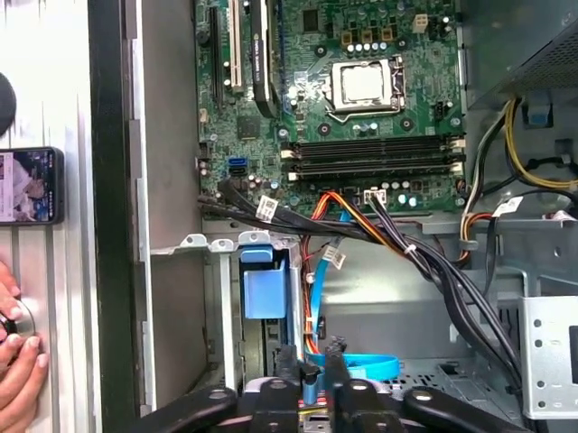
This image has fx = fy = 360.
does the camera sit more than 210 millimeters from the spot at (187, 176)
yes
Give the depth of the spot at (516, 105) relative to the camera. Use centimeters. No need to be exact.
31 centimeters
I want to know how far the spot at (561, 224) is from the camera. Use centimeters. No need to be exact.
19 centimeters
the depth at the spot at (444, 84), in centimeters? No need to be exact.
32 centimeters
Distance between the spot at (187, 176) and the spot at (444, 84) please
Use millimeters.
247 millimeters
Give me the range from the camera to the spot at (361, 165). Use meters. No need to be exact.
0.32 meters
